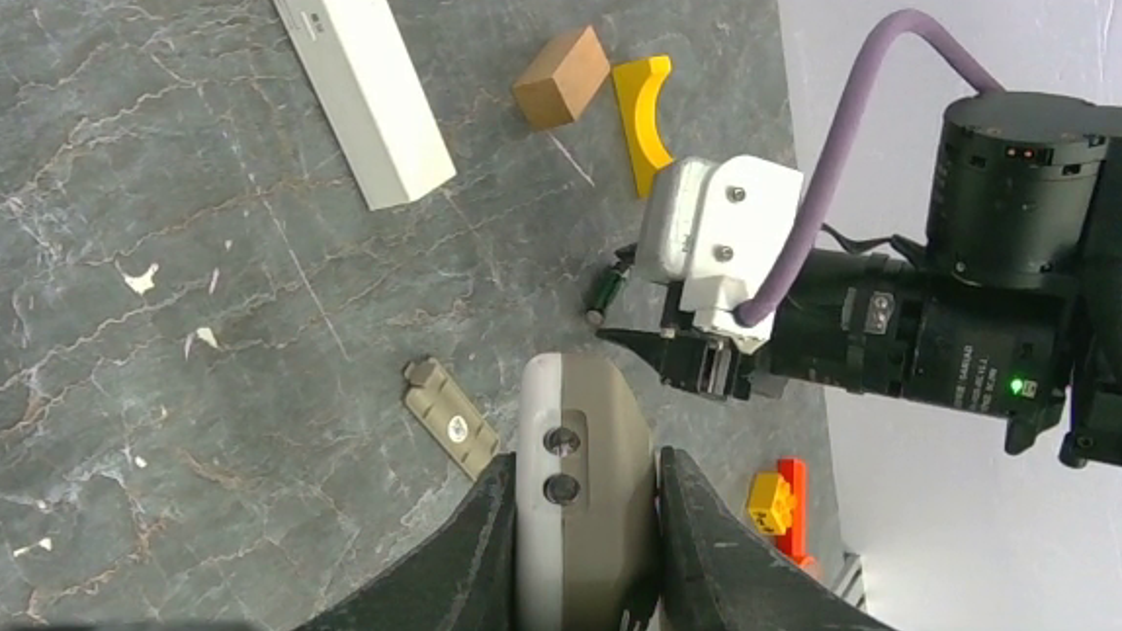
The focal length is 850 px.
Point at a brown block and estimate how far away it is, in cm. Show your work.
Location: (563, 77)
Endpoints: (538, 57), (589, 99)
Span in pixels = sqrt((589 - 538)^2 + (99 - 57)^2) = 66 px
Real span ≈ 3.1 cm
Depth = focal length * real span / span in pixels = 850 * 3.1 / 66 = 39.9 cm
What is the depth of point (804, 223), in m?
0.276
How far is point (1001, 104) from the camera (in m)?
0.289
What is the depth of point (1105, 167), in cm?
27.2
